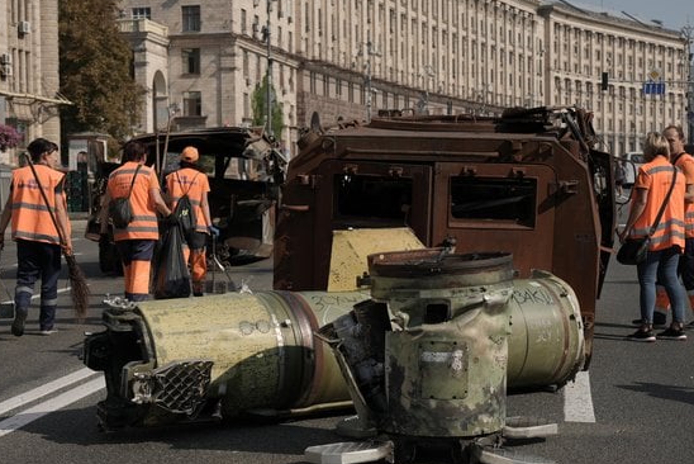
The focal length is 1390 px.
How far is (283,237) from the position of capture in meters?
10.3

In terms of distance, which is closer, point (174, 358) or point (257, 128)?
point (174, 358)

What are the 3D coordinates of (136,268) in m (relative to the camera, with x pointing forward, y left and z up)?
(11.66, 1.78, -0.30)

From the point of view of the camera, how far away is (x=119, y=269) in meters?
19.9

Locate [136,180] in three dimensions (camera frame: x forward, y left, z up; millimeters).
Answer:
(11778, 1799, 438)

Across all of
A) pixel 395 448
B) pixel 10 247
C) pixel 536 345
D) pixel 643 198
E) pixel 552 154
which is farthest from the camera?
pixel 10 247

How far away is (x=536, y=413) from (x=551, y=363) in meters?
0.43

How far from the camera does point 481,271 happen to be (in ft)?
21.0

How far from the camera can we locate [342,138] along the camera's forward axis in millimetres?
10089

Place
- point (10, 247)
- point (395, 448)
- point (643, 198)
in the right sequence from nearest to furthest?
point (395, 448), point (643, 198), point (10, 247)

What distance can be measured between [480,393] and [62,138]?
216 feet

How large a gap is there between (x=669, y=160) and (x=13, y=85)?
50544 mm

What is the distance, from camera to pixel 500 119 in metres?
10.8

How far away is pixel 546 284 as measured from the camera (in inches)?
339

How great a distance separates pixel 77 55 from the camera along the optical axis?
69663 mm

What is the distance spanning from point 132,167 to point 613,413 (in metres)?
5.33

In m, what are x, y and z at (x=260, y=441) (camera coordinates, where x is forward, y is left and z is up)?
(7.19, 0.45, -1.09)

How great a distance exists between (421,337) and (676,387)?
337 centimetres

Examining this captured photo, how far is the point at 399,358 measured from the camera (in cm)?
645

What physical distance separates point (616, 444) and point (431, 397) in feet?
4.25

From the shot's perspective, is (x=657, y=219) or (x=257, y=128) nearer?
(x=657, y=219)

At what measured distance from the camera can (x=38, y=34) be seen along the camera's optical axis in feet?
205

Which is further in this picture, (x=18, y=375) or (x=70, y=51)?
(x=70, y=51)
